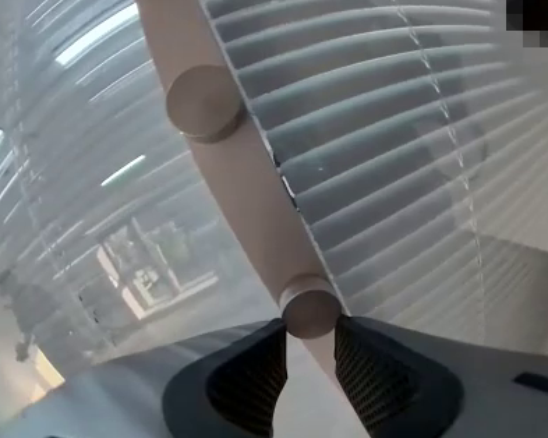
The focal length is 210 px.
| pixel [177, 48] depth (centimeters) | 8.9 |
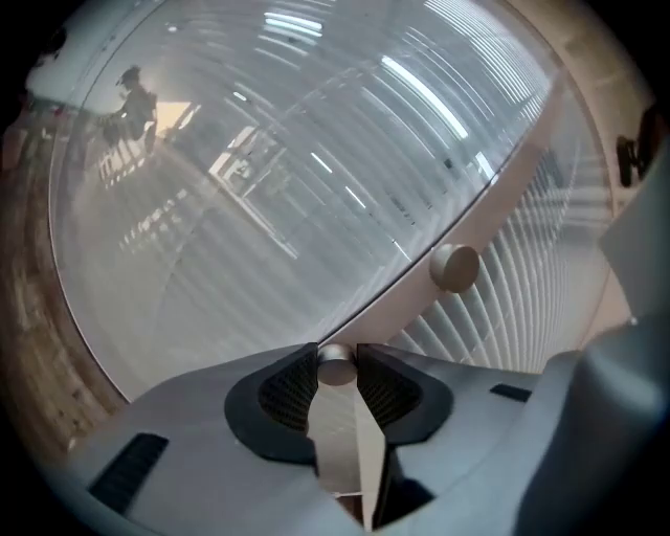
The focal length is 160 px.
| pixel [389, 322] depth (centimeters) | 10.3 |
